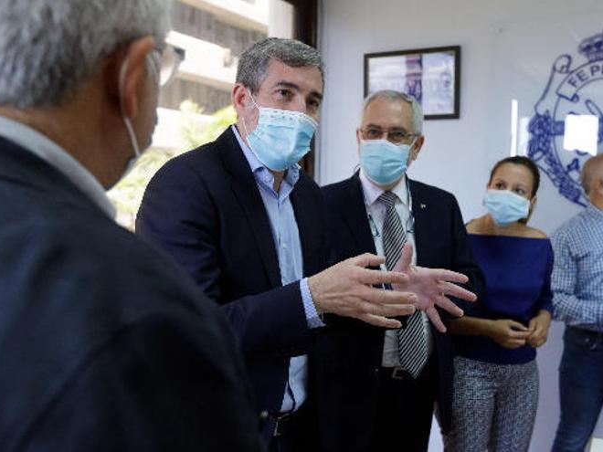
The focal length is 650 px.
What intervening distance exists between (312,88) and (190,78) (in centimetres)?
120

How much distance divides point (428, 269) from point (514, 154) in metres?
1.75

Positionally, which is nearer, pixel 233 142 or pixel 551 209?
pixel 233 142

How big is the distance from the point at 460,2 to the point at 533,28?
40 cm

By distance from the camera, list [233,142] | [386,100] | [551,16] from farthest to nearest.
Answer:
1. [551,16]
2. [386,100]
3. [233,142]

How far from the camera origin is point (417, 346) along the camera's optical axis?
203 cm

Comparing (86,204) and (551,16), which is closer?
(86,204)

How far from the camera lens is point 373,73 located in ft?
11.6

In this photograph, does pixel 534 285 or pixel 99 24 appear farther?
pixel 534 285

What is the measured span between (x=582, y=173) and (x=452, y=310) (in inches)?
64.3

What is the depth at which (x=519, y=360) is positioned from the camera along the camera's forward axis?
235cm

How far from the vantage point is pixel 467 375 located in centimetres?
231

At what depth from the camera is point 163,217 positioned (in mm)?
1440

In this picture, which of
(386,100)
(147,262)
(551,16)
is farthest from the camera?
(551,16)

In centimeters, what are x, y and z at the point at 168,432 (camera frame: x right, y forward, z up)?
(-10, 49, -16)

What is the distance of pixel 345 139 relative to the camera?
3639 millimetres

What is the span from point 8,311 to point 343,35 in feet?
11.1

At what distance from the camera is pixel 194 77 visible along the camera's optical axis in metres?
2.79

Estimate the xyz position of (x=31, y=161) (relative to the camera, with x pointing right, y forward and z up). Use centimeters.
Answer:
(-22, 54, 5)

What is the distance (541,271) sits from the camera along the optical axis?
2.40 meters

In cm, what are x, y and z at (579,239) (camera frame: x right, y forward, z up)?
(120, 278, -6)

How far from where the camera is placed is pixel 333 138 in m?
3.68

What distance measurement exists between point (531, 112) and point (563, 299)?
1014 mm
